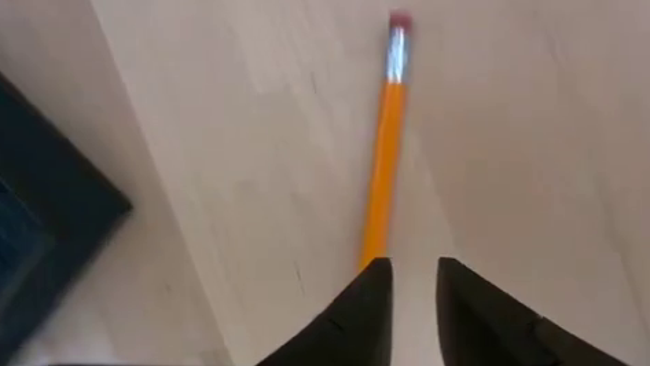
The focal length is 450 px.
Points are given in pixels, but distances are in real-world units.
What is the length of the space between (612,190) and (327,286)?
0.320ft

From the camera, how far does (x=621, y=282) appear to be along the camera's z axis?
0.13 meters

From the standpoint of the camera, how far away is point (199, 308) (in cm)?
17.0

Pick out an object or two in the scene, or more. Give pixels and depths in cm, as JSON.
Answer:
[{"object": "orange pencil", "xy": [385, 143], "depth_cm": 14.6}]

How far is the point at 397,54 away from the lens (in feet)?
0.47

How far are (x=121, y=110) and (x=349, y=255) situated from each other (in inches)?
3.93

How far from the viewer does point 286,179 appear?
0.16m

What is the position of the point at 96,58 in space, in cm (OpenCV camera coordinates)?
(-8.4, -4.6, 17.2)

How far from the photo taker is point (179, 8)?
162 millimetres

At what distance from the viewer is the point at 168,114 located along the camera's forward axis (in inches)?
6.56

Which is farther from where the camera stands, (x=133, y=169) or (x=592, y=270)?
(x=133, y=169)

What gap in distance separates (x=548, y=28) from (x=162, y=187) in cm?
14.2

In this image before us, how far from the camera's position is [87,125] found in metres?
0.18

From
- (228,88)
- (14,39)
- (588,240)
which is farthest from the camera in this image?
(14,39)

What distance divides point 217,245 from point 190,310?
29 mm

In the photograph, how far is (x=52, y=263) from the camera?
16.4 centimetres

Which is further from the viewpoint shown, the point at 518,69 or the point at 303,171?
the point at 303,171

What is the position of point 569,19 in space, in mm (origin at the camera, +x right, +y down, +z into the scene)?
(74, -49, 130)
